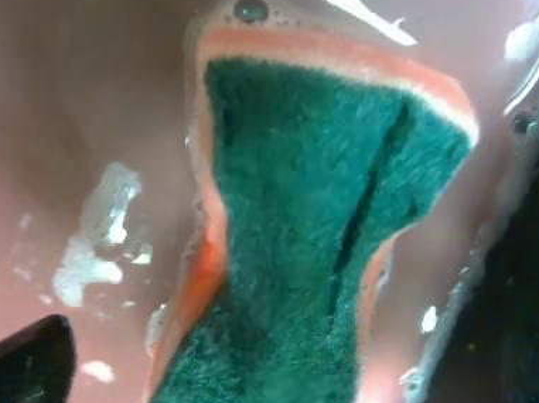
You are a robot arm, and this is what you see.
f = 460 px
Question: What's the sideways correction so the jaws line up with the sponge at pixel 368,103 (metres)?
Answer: 0.013 right

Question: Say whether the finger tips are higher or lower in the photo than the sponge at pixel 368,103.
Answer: lower

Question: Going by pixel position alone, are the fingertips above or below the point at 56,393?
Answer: above

